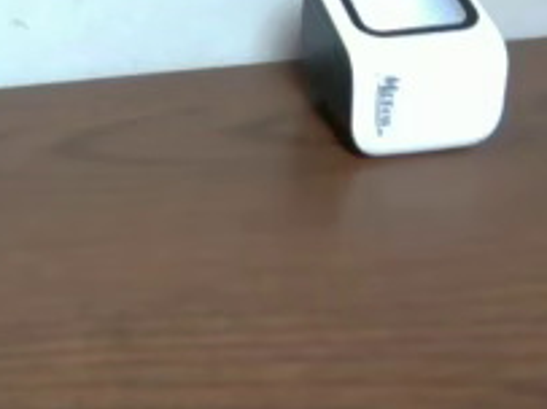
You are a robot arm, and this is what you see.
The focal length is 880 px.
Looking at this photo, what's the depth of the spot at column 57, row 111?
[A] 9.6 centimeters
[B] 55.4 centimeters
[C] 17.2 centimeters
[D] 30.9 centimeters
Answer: B
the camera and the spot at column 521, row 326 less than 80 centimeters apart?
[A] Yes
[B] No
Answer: A
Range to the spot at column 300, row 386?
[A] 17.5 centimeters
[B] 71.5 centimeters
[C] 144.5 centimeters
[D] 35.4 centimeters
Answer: D
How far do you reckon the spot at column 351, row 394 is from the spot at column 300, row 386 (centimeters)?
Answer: 1.9 centimeters
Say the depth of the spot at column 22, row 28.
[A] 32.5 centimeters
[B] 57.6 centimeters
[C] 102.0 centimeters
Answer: B
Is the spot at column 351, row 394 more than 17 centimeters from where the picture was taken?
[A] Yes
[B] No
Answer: A
